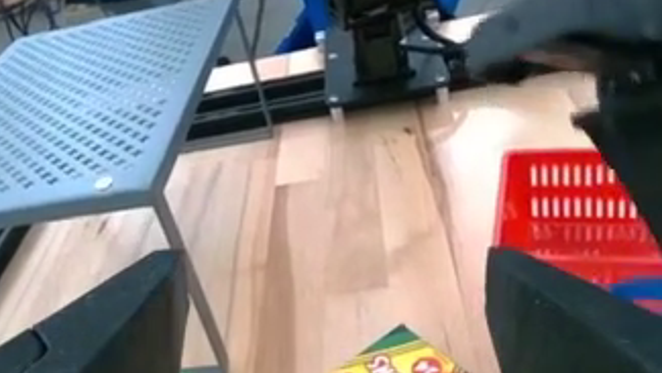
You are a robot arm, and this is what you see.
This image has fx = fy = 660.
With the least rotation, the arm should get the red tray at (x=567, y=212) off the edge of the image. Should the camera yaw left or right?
left
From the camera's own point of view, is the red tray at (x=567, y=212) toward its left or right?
right
